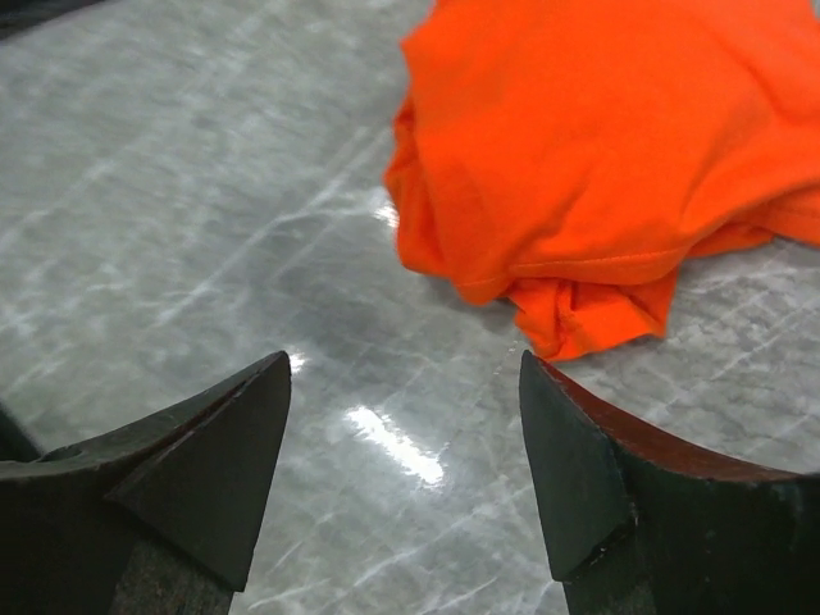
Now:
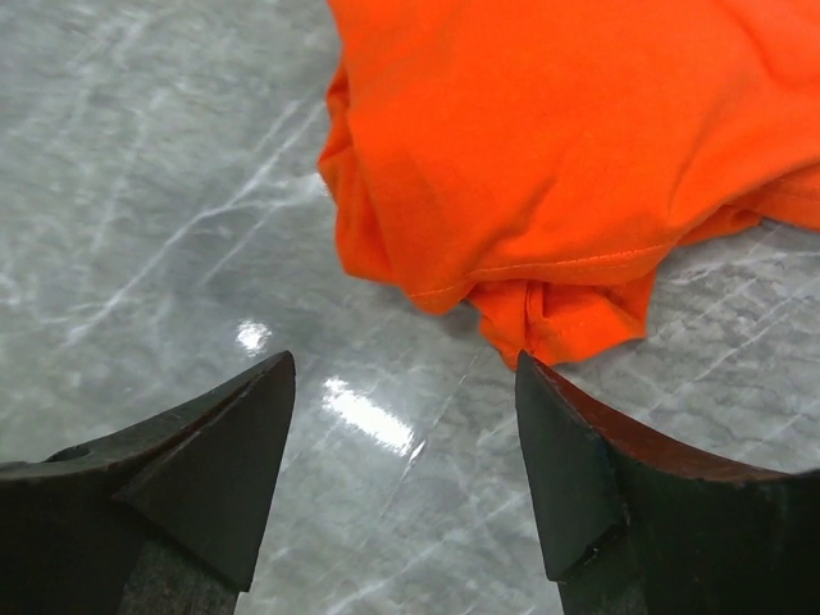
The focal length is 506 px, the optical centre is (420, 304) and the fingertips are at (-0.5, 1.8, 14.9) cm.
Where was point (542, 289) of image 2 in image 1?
[571, 287]
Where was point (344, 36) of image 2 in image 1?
[413, 73]
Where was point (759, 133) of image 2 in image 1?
[763, 158]
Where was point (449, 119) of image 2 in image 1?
[497, 138]
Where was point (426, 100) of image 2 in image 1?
[478, 122]
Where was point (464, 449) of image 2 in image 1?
[496, 431]
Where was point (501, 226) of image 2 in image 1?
[537, 226]
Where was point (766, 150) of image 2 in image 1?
[769, 172]
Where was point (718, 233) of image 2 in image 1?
[732, 248]
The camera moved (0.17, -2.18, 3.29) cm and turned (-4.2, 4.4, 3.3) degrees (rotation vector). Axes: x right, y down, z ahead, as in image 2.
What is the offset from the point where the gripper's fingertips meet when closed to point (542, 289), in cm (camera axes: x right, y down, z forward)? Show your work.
Same point in image 1: (571, 287)
Lens distortion: small
With the camera's turn undone = (571, 287) rotated by (4.2, -4.4, -3.3) degrees = (528, 243)
Disparity in y = 243 - 289 = -46 px
Pixels from centre = 243 - 304 = -61 px
Depth = (focal length · move down - pixels from centre · move ahead) / disparity = (506 · (-2.18) - (-61) · 3.29) / (-46) = (-1103.08 - (-200.69)) / (-46) = -902.39 / (-46) = 19.6 cm
Right of the camera = (x - centre x) · depth / focal length = (542 - 420) · 19.6 / 506 = 4.7 cm
Down from the camera = (y - centre y) · depth / focal length = (289 - 304) · 19.6 / 506 = -0.6 cm
From the fingertips = (right, down, depth) - fingertips = (4.7, -0.6, 19.6) - (-0.5, 1.8, 14.9) = (5.2, -2.4, 4.7) cm
Would closing now pinch that exact spot? no
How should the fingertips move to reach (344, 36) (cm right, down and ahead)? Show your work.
Same point in image 1: (413, 73)
Lens distortion: small
With the camera's turn undone = (413, 73) rotated by (4.2, -4.4, -3.3) degrees = (358, 27)
Disparity in x = 358 - 344 = 14 px
Pixels from centre = 358 - 420 = -62 px
Depth = (focal length · move right - pixels from centre · move ahead) / disparity = (506 · 0.17 - (-62) · 3.29) / 14 = (86.02 - (-203.98)) / 14 = 290 / 14 = 20.7 cm
Right of the camera = (x - centre x) · depth / focal length = (344 - 420) · 20.7 / 506 = -3.1 cm
Down from the camera = (y - centre y) · depth / focal length = (36 - 304) · 20.7 / 506 = -11.0 cm
From the fingertips = (right, down, depth) - fingertips = (-3.1, -11.0, 20.7) - (-0.5, 1.8, 14.9) = (-2.6, -12.8, 5.8) cm
Would closing now pinch that exact spot? no
